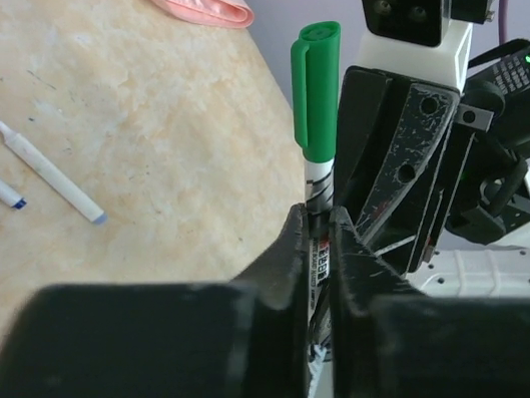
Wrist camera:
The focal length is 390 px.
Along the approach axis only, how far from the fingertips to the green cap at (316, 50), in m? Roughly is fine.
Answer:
0.01 m
